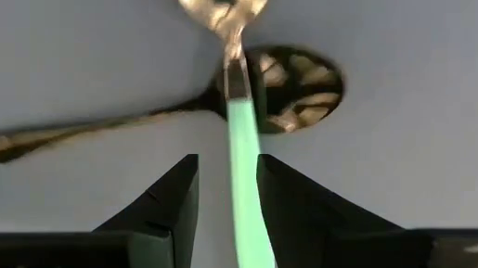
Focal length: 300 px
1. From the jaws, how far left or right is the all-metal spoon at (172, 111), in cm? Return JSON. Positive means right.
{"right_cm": -2.7}
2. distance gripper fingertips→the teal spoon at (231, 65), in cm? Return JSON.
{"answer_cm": 4.2}
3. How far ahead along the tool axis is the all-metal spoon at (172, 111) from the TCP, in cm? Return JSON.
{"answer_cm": 3.3}
